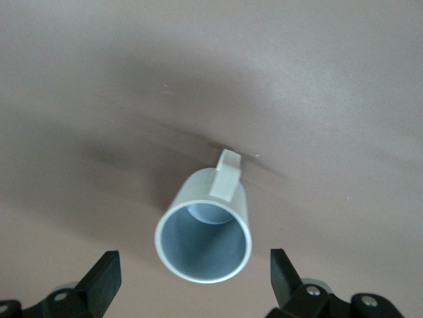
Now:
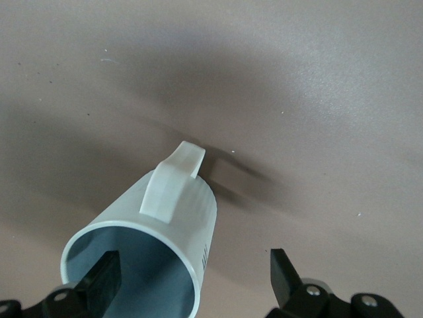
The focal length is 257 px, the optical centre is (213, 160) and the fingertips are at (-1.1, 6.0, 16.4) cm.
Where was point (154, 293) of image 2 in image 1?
[212, 253]
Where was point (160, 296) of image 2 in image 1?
[218, 253]
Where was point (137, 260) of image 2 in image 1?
[203, 230]
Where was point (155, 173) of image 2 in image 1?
[219, 170]
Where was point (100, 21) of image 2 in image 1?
[160, 64]
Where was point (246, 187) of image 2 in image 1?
[268, 181]
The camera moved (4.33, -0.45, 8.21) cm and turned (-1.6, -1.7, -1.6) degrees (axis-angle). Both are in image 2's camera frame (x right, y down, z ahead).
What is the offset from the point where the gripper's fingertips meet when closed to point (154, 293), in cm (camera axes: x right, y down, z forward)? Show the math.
Match in image 1: (212, 253)
Lens distortion: small
Without the rotation = (212, 253) rotated by (1.6, 1.7, 1.6) degrees = (217, 245)
Parallax in x = 217 − 154 = 63 px
Pixels from centre = 217 − 213 = 4 px
Depth = (focal length × move right − pixels from centre × move ahead) / parallax = (257 × 4.33 − 4 × 8.21) / 63 = (1112.81 − 32.84) / 63 = 1079.97 / 63 = 17.1 cm
Right of the camera ≈ -4.0 cm
Down from the camera ≈ 9.0 cm
Offset = (right, down, depth) − fingertips = (-4.0, 9.0, 17.1) − (-1.1, 6.0, 16.4) = (-2.9, 3.0, 0.7) cm
Between the fingers? no
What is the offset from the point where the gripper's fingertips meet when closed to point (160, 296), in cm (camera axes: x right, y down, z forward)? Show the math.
Match in image 1: (218, 253)
Lens distortion: small
Without the rotation = (218, 253) rotated by (1.6, 1.7, 1.6) degrees = (223, 245)
Parallax in x = 223 − 160 = 63 px
Pixels from centre = 223 − 213 = 10 px
Depth = (focal length × move right − pixels from centre × move ahead) / parallax = (257 × 4.33 − 10 × 8.21) / 63 = (1112.81 − 82.1) / 63 = 1030.71 / 63 = 16.4 cm
Right of the camera = (x − centre x) × depth / focal length = (160 − 213) × 16.4 / 257 = -3.4 cm
Down from the camera = (y − centre y) × depth / focal length = (296 − 160) × 16.4 / 257 = 8.7 cm
Offset = (right, down, depth) − fingertips = (-3.4, 8.7, 16.4) − (-1.1, 6.0, 16.4) = (-2.3, 2.7, 0.0) cm
Between the fingers? no
